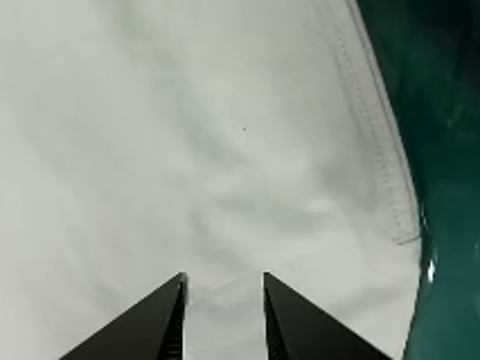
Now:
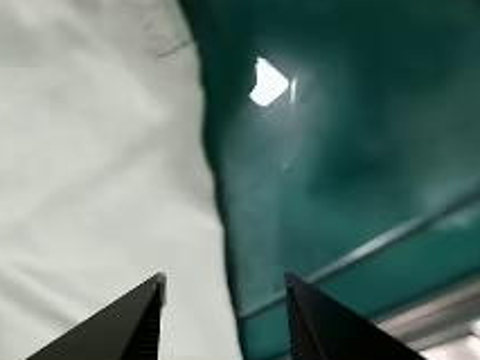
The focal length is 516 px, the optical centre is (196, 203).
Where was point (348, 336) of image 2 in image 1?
on the gripper
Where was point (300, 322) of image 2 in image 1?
on the gripper
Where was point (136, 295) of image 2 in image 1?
on the gripper
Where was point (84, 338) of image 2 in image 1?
on the gripper
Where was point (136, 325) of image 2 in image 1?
on the gripper
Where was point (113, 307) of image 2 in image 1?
on the gripper
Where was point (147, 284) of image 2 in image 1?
on the gripper
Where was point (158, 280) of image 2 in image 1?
on the gripper
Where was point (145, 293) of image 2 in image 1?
on the gripper
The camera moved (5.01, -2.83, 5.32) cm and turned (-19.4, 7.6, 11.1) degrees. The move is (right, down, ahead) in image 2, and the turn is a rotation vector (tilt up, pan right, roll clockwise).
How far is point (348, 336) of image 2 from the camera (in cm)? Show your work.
Match in image 1: it moves with the camera, so can't triangulate
Depth ≈ 11.7 cm
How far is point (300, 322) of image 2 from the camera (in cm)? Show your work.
Match in image 1: it moves with the camera, so can't triangulate
Depth ≈ 14.8 cm
